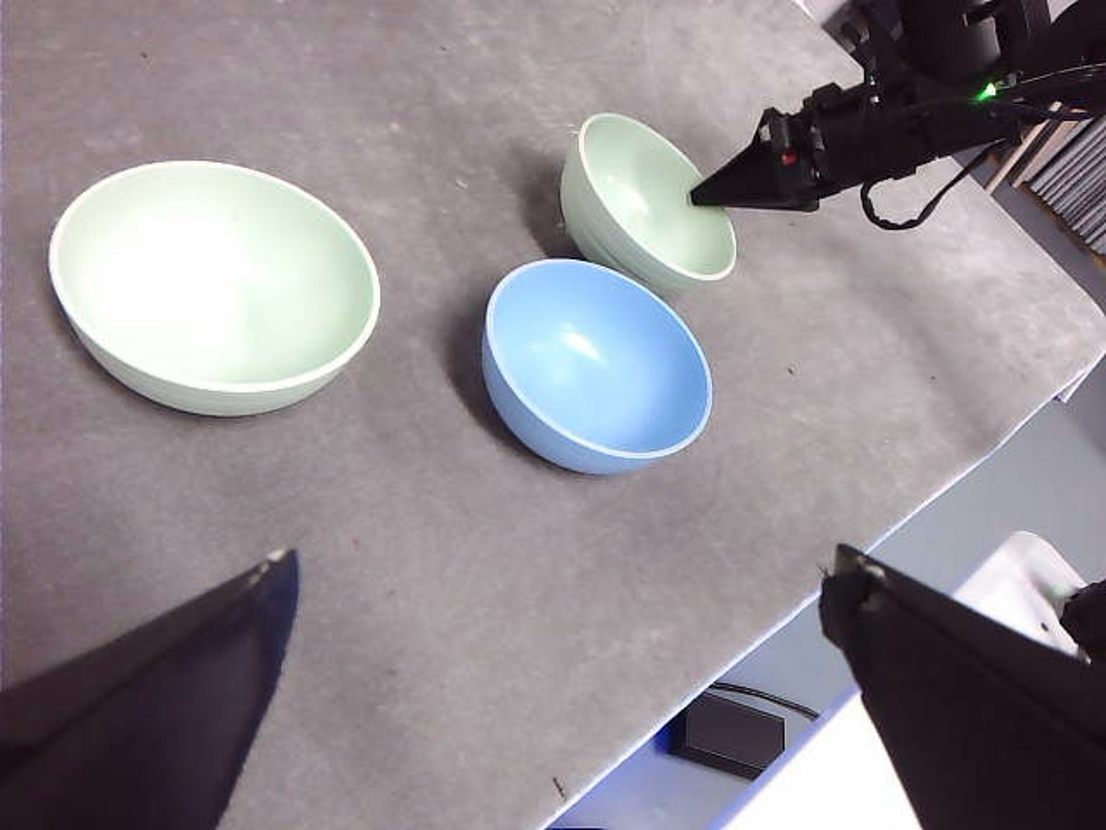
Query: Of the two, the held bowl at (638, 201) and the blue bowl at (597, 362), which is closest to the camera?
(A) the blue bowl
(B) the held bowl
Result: A
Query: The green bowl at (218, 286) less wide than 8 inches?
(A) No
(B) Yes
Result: B
